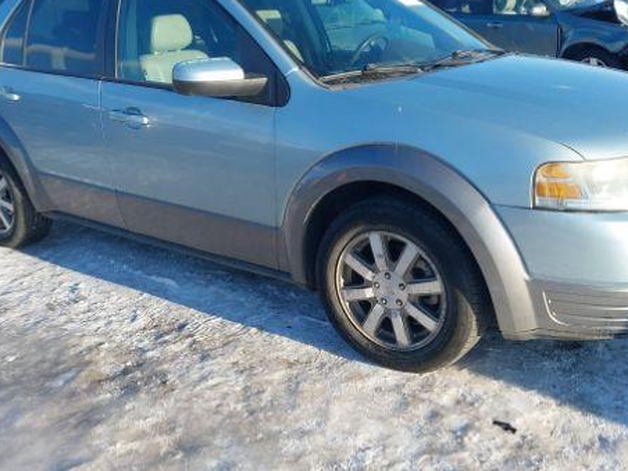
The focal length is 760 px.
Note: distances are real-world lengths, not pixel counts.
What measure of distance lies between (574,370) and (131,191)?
96.4 inches

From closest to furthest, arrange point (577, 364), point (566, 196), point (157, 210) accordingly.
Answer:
1. point (566, 196)
2. point (577, 364)
3. point (157, 210)

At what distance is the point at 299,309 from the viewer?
4085 mm

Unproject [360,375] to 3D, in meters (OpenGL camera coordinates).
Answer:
(0.21, -0.62, -3.40)

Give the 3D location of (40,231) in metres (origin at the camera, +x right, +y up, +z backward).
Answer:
(-1.85, 0.03, -5.25)

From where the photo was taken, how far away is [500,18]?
33.5 ft

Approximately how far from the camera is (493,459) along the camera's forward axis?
2776 millimetres

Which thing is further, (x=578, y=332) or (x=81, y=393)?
(x=81, y=393)

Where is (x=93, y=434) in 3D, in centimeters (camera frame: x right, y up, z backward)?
(-89, -80, -314)

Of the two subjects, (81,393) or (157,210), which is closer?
(81,393)

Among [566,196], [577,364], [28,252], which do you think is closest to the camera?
[566,196]

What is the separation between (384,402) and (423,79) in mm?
1407

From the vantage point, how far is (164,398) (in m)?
3.36

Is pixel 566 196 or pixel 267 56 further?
pixel 267 56

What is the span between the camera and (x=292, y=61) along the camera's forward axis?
342cm

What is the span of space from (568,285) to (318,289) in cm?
120

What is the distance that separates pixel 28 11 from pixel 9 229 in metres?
1.48

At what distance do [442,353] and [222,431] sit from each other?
37.6 inches

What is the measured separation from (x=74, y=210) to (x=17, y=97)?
2.52 ft

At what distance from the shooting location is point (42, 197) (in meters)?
4.82

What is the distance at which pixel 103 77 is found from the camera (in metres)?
4.14

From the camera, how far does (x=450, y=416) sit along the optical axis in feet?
10.0

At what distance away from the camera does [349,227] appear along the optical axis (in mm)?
3265
